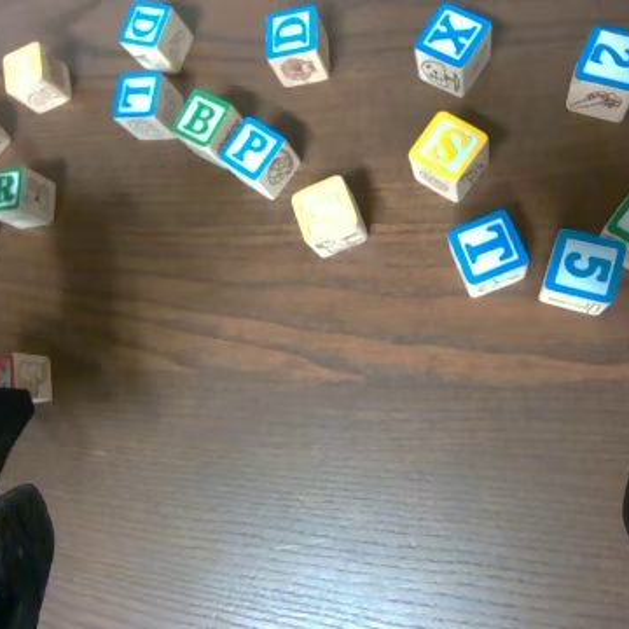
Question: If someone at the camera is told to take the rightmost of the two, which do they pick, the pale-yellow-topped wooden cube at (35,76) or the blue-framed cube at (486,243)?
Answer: The blue-framed cube

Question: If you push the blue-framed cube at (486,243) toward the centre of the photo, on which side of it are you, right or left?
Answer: Right

